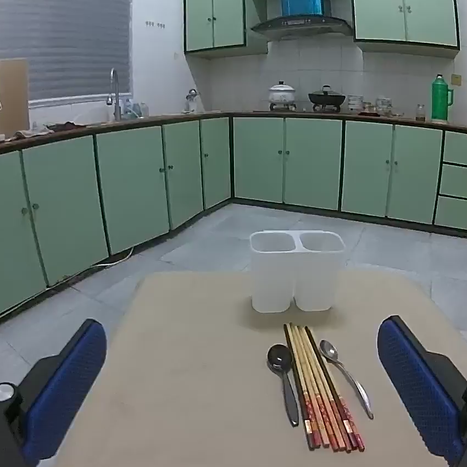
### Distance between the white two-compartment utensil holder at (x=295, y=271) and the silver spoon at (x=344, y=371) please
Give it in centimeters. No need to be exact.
I get 18 cm.

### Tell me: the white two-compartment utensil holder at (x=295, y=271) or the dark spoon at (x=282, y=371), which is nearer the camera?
The dark spoon, by the look of it.

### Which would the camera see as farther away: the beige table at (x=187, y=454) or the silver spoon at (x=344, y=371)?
The silver spoon is the more distant one.

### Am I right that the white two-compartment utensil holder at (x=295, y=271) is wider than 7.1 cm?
Yep

